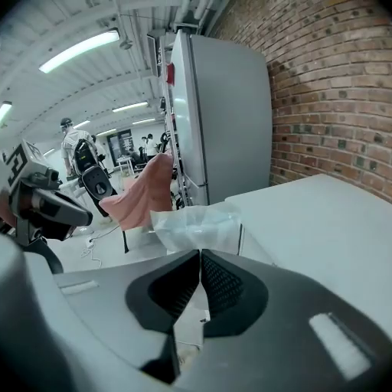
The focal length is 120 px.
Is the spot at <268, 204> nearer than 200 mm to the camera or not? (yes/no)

No.

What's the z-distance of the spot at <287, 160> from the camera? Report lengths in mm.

612 mm.

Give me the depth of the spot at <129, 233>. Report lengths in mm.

1333 mm.

